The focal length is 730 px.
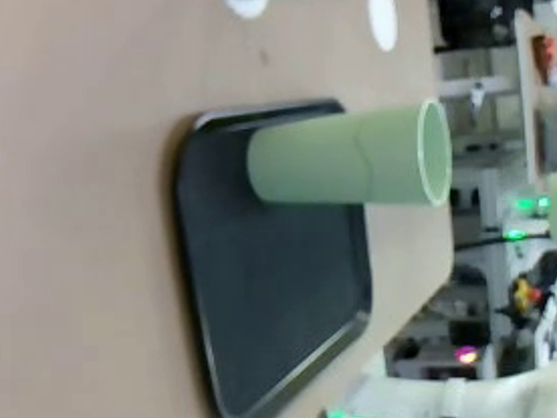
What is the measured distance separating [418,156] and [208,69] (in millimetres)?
184

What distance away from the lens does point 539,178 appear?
227.9cm

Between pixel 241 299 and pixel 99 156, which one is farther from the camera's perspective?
pixel 241 299

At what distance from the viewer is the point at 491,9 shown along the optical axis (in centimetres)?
310.1

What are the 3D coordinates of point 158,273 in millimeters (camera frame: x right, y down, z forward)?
(-87, 46, 526)

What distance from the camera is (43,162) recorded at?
16.98 inches

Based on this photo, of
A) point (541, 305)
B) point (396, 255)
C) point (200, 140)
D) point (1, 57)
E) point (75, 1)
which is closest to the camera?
point (1, 57)

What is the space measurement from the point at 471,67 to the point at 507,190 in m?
1.197

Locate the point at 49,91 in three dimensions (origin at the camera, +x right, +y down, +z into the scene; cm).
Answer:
(-14.2, -7.1, 43.6)

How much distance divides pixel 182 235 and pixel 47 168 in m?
0.141

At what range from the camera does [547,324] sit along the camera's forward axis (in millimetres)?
2525

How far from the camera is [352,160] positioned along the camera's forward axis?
0.580m

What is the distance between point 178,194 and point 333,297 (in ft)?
0.966

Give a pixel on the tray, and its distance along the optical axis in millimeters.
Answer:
(265, 267), 652 millimeters

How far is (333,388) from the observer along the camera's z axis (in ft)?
2.513

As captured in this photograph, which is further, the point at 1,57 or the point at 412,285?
the point at 412,285

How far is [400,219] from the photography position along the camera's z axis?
0.986m

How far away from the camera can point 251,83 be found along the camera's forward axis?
2.142 ft
